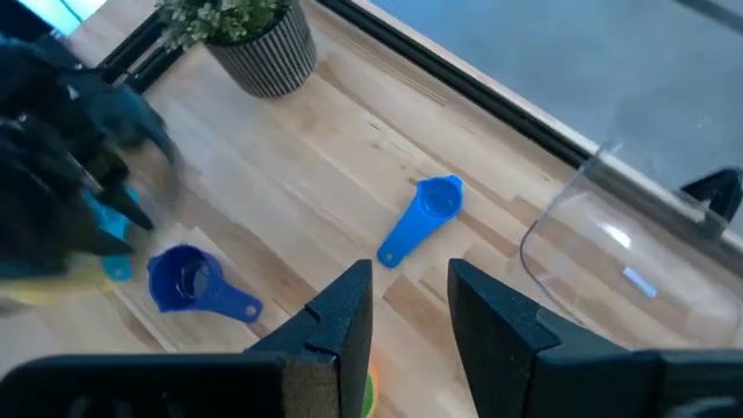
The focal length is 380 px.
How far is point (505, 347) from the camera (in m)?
0.069
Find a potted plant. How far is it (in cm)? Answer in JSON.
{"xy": [253, 34], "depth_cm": 42.1}
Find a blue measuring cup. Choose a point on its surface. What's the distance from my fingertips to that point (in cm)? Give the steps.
Where the fingertips would meet: at (415, 274), depth ≈ 10.9 cm
Blue measuring cup: at (189, 288), depth ≈ 46.0 cm
Forward = object depth − fingertip depth = 46.0 − 10.9 = 35.1 cm
Right of the fingertips ≈ -24.2 cm
Down from the fingertips ≈ 7.7 cm
Distance = √(forward² + right² + down²) = √(35.1² + (-24.2)² + 7.7²) = 43.3 cm
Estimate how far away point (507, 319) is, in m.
0.069
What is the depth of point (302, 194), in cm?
49.7
